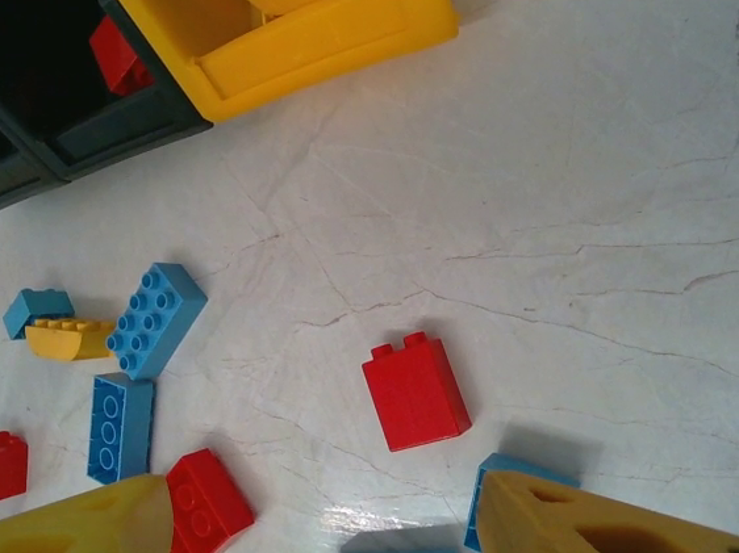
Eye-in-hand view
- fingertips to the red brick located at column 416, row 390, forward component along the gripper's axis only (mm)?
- 102 millimetres
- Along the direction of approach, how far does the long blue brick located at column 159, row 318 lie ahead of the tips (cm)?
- 18.2 centimetres
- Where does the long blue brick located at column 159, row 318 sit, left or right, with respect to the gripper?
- Left
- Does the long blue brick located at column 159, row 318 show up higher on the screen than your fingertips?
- Yes
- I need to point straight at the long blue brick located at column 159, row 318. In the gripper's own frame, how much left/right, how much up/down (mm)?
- Left 87 millimetres; down 57 millimetres
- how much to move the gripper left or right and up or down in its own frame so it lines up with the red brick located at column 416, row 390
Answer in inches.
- Right 1.5 inches; down 1.9 inches
